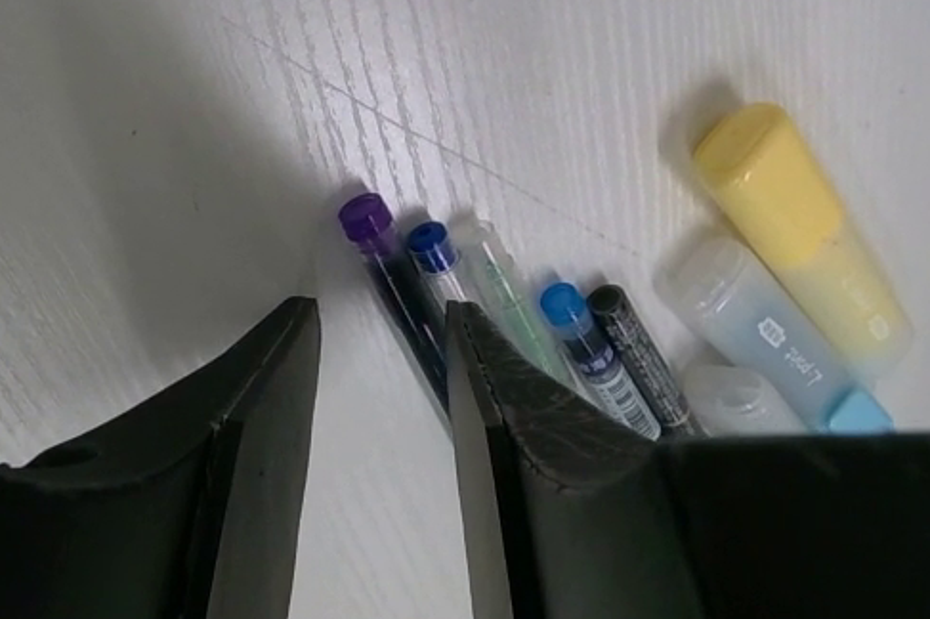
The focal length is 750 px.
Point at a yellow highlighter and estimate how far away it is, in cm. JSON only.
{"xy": [757, 167], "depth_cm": 16.4}
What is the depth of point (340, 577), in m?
0.18
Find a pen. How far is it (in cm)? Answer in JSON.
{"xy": [367, 222], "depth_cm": 14.4}
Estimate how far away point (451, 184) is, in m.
0.15
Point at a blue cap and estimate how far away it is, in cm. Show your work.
Position in the image: (430, 247)
Edge pixels: (420, 224), (444, 272)
Span in pixels = sqrt((444 - 420)**2 + (272 - 224)**2) = 54 px
Real span ~ 1.1 cm
Distance = focal length * real span / span in pixels = 750 * 1.1 / 54 = 15.3 cm
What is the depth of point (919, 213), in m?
0.22
